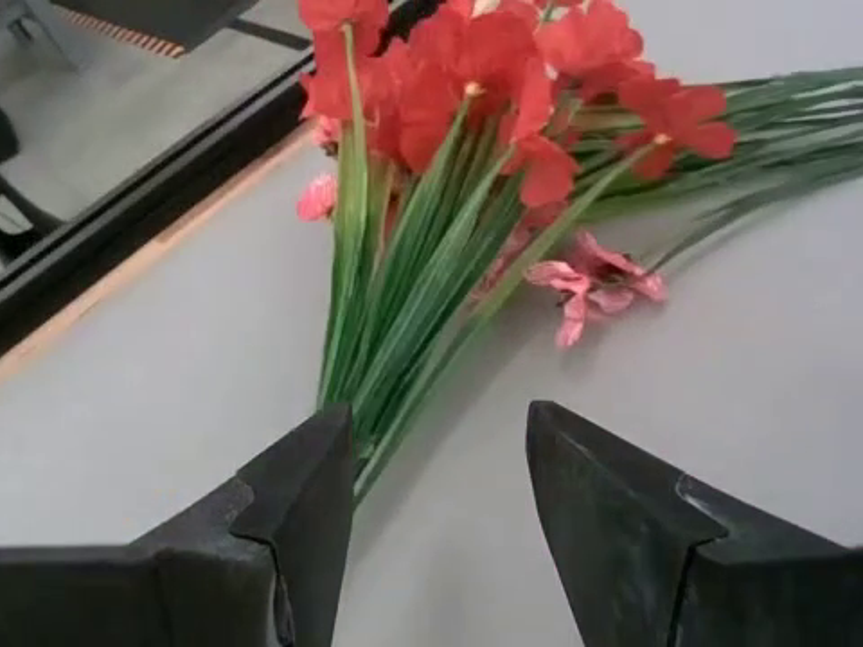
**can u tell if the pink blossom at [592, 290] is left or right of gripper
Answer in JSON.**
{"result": "right"}

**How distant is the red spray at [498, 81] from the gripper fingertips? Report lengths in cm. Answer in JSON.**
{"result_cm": 9.2}

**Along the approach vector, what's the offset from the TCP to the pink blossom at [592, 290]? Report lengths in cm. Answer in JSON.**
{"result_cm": 7.7}

